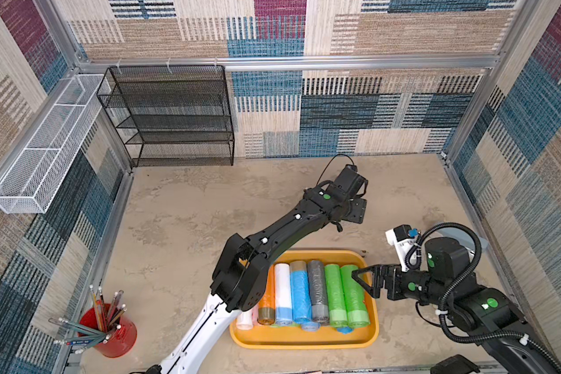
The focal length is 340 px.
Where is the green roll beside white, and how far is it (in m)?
(337, 308), 0.806 m
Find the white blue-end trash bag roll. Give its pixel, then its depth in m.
(282, 277), 0.862 m
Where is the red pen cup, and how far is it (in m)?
(103, 325), 0.788 m
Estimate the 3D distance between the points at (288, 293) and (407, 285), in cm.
29.6
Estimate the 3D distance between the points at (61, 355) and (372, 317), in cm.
79.7
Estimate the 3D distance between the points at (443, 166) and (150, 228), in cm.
103.5
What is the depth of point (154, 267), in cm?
96.8
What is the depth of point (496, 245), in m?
1.031
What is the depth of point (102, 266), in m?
1.004
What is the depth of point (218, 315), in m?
0.633
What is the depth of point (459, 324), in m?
0.544
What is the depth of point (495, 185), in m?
1.028
